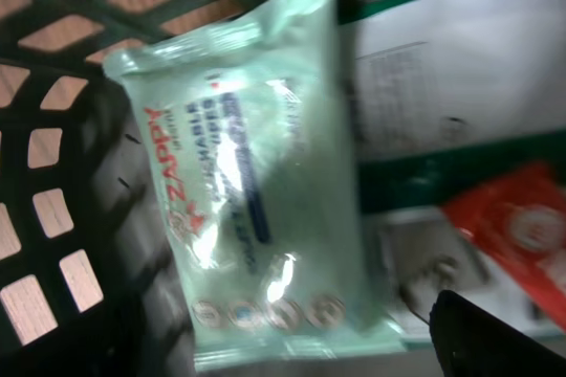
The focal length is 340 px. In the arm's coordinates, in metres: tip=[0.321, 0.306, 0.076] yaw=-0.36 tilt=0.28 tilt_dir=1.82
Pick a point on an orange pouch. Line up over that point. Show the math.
Orange pouch: at (516, 218)
Where the gripper would land: (296, 275)
Offset right in the picture ≈ 0.070 m
Offset up in the picture ≈ 0.021 m
Picture right, in the arm's axes = (cos(yaw), sin(yaw)) = (cos(-0.36), sin(-0.36)) = (0.936, -0.352)
Picture up, in the arm's axes = (-sin(yaw), cos(yaw)) = (0.352, 0.936)
Move = offset right · picture right + offset up · picture up = 0.070 · (0.936, -0.352) + 0.021 · (0.352, 0.936) = (0.073, -0.005) m
New position = tip + move = (0.321, 0.306) + (0.073, -0.005) = (0.394, 0.301) m
Length of the move = √(0.073² + (-0.005)²) = 0.073 m
Already lined up (within 0.02 m)? 0.073 ≥ 0.02, so no
